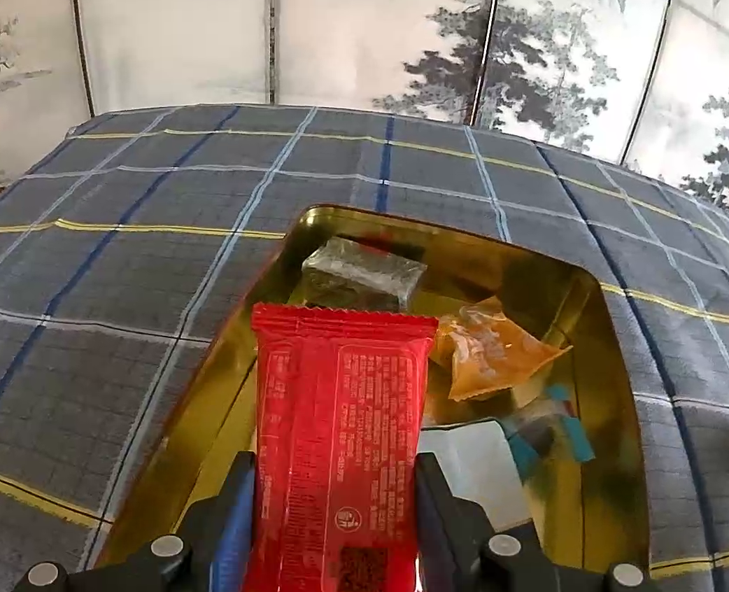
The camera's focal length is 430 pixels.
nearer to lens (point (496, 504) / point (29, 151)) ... point (496, 504)
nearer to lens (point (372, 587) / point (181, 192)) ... point (372, 587)
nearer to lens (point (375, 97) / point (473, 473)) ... point (473, 473)
